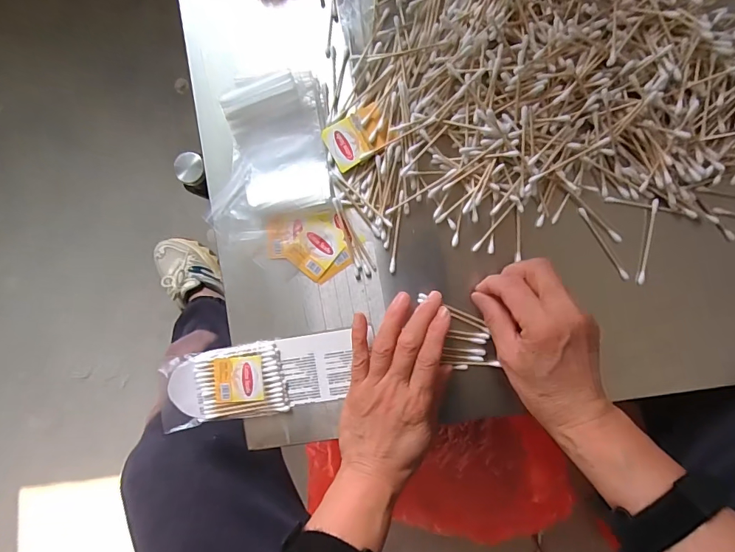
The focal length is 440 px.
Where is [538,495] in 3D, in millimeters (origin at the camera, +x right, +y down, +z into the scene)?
(213, 273, 546)

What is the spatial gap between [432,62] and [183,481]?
1.469ft

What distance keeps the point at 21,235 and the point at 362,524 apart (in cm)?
105.1

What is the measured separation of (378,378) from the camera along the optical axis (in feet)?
1.181

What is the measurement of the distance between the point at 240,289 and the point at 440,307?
182 mm

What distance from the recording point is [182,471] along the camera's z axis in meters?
0.424

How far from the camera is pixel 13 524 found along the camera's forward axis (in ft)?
2.958

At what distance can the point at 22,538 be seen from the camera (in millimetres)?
909

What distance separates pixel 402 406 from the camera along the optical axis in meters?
0.349

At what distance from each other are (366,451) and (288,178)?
0.242 meters

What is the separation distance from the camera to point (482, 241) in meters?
0.378

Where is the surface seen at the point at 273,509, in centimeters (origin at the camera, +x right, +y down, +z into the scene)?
(-9.5, 23.6, 44.4)

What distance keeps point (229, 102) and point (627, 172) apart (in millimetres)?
344

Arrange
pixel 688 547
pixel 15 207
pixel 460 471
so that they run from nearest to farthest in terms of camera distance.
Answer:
1. pixel 688 547
2. pixel 460 471
3. pixel 15 207

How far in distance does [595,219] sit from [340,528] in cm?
31.6

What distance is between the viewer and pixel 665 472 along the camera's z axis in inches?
10.34

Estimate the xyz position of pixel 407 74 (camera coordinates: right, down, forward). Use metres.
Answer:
(0.035, -0.176, 0.381)

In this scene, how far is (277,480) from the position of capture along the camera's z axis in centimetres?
50.3

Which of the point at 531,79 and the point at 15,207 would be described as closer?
the point at 531,79

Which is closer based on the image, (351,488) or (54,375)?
(351,488)

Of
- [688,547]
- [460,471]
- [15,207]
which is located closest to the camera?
[688,547]

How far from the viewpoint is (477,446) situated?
74.8 cm
